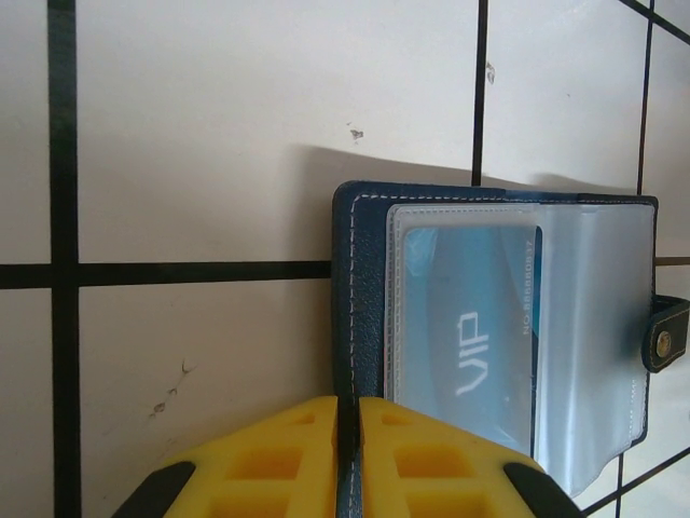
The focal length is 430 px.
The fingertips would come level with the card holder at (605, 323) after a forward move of 2.2 inches.
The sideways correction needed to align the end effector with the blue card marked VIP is 1.2 inches to the right.
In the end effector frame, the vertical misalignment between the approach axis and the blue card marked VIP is 0.3 inches up.
